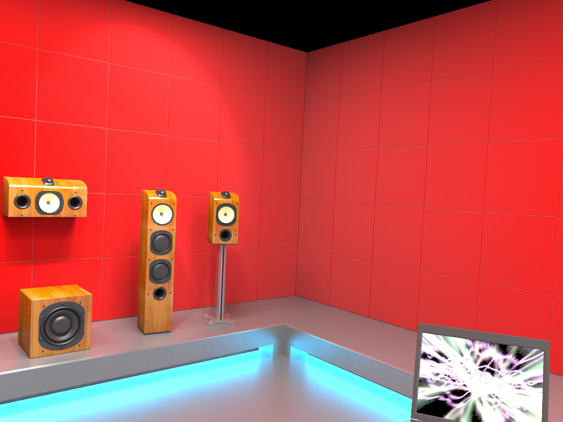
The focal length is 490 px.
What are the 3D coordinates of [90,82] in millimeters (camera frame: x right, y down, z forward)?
(-1428, -962, 3654)

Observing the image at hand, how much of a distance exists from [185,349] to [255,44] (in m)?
2.81

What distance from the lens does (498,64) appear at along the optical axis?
11.2 ft

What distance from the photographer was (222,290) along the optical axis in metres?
3.90

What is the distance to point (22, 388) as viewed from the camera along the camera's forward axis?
2.76 m

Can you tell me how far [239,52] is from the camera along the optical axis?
4.46 m

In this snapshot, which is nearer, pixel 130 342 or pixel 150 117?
pixel 130 342

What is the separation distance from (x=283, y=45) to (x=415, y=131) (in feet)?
5.48

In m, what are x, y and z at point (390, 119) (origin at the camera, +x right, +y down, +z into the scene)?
(0.92, -0.78, 4.13)

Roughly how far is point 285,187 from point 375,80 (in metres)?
1.35

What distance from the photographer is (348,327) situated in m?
3.95

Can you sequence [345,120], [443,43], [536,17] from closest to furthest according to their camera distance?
[536,17] → [443,43] → [345,120]

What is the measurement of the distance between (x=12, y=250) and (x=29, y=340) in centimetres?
77

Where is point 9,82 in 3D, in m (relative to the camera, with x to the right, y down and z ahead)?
(-1.85, -0.87, 3.32)

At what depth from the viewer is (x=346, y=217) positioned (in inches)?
178

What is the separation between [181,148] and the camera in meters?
4.16

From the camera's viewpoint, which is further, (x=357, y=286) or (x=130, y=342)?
(x=357, y=286)

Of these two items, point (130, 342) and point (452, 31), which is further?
point (452, 31)

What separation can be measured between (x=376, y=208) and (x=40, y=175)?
2670mm

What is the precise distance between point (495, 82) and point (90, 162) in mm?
3006

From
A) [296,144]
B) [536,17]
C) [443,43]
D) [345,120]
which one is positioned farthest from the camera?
[296,144]

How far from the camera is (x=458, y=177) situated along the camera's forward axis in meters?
3.64

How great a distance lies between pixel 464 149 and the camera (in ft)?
11.8
